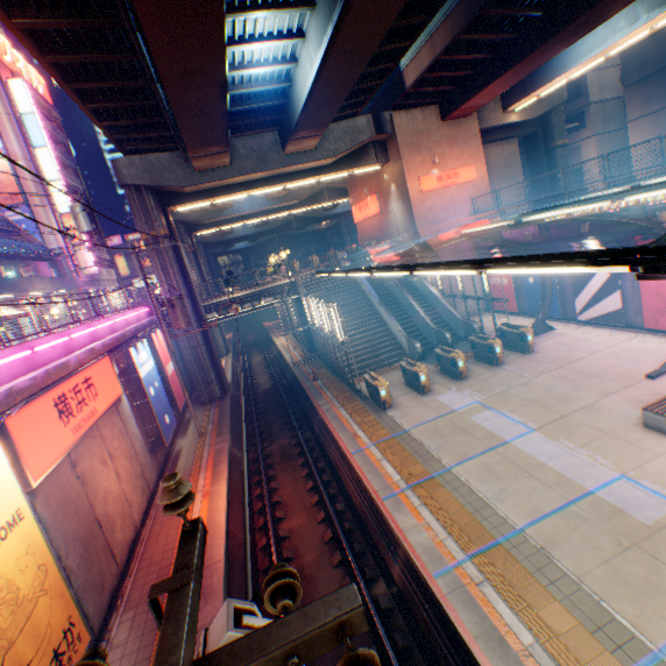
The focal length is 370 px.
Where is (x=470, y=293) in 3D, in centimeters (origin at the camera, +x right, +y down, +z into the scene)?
(1040, -295, 2746)

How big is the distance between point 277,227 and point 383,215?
32.2 m

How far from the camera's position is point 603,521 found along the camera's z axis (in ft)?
27.2

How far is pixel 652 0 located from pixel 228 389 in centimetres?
3071

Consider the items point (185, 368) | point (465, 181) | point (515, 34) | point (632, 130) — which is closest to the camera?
point (515, 34)

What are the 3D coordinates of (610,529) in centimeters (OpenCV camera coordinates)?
(608, 428, 804)

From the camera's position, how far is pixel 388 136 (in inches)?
979

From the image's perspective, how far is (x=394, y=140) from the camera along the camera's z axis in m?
24.8

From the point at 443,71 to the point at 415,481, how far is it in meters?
21.8

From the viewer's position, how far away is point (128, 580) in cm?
1075

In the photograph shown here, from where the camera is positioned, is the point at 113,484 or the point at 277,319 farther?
the point at 277,319

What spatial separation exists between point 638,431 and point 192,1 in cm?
1659

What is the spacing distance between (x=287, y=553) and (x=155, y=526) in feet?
15.7

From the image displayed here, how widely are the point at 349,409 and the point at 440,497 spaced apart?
770cm

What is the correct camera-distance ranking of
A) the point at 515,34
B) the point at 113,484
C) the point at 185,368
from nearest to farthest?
the point at 113,484 → the point at 515,34 → the point at 185,368

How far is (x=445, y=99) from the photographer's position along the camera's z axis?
23845mm

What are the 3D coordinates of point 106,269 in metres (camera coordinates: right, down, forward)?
(-30.63, -8.69, 51.63)

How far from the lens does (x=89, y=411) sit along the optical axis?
37.5 ft

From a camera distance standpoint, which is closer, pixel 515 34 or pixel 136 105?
pixel 136 105

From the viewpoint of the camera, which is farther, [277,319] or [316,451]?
[277,319]

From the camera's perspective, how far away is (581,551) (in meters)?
7.77

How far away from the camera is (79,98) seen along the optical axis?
14.7 meters

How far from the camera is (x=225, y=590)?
9.74 meters
